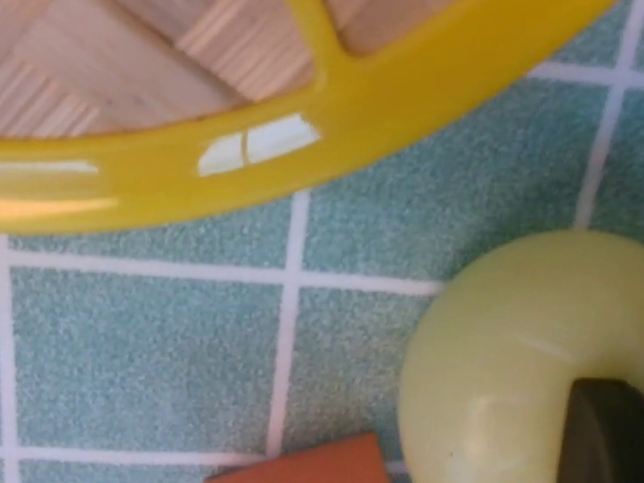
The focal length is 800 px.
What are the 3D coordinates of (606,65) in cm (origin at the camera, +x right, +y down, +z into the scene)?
(4.3, -2.7, 12.2)

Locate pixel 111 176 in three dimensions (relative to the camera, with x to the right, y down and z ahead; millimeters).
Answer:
(-27, -9, 105)

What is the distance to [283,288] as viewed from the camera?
0.441 ft

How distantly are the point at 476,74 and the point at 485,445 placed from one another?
0.051m

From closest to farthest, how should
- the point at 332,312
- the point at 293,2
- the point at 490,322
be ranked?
the point at 293,2
the point at 490,322
the point at 332,312

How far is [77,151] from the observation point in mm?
103

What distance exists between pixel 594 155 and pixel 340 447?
0.219 ft

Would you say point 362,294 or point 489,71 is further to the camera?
point 362,294

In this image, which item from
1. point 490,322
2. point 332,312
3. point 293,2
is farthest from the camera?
point 332,312

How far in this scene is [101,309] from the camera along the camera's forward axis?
0.439 feet

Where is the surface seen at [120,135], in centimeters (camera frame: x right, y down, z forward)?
(-2.6, -1.3, 10.3)

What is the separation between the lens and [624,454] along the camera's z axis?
3.74 inches

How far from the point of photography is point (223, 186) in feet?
0.348

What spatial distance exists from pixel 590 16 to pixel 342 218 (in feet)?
0.159

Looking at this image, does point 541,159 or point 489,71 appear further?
point 541,159

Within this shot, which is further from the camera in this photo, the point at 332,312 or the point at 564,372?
the point at 332,312

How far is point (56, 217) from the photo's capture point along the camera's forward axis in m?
0.106

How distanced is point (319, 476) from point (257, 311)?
0.101 ft

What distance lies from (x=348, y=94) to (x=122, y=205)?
1.31 inches

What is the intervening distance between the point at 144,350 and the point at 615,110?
3.39 inches

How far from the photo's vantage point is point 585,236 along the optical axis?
4.79 inches

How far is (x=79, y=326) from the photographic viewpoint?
0.135 m

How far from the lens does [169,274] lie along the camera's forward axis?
132 millimetres
